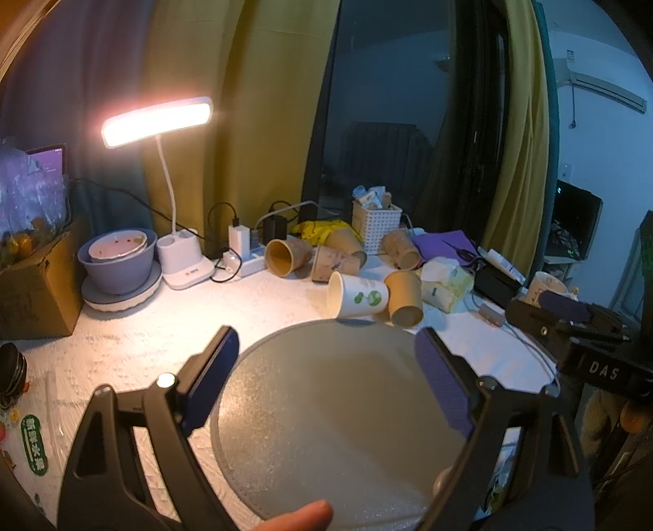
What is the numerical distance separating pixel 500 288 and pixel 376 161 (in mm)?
610

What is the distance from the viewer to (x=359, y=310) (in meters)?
0.369

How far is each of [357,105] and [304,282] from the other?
629 mm

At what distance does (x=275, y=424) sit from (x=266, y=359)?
0.311 feet

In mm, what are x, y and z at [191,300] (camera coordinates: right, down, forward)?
(-227, 59, 382)

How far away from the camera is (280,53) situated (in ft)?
1.118

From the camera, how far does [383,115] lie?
778 mm

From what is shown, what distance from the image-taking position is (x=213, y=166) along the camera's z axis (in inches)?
16.56

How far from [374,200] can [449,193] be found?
0.689 metres

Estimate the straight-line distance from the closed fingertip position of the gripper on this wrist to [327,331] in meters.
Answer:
0.234

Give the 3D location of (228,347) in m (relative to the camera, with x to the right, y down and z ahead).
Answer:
(-0.042, 0.036, 0.100)

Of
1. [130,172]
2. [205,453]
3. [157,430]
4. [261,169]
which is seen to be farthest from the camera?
[261,169]

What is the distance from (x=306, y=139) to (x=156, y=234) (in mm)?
358

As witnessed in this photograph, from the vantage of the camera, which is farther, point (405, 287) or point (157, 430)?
point (405, 287)

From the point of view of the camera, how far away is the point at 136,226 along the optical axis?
39.2 centimetres

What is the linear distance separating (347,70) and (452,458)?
96.1 centimetres

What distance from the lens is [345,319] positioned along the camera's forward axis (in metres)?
0.385

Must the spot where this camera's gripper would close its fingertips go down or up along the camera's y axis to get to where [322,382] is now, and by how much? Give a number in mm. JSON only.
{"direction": "down", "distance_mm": 103}

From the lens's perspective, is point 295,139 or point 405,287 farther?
point 295,139

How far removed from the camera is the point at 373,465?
0.179 metres

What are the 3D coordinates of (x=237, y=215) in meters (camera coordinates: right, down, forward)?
(-0.175, -0.102, 0.478)

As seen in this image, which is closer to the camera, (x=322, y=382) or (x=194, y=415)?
(x=194, y=415)

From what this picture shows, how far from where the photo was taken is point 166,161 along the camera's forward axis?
0.356m

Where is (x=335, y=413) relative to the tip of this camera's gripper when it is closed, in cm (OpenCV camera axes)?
(1.2, 12.5, 10.5)

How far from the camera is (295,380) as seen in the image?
0.894 ft

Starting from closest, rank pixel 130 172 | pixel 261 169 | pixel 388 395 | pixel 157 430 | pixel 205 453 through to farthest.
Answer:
pixel 157 430 → pixel 205 453 → pixel 388 395 → pixel 130 172 → pixel 261 169

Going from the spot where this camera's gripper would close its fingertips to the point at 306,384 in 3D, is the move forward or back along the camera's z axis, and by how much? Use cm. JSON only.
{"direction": "forward", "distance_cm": 13.8}
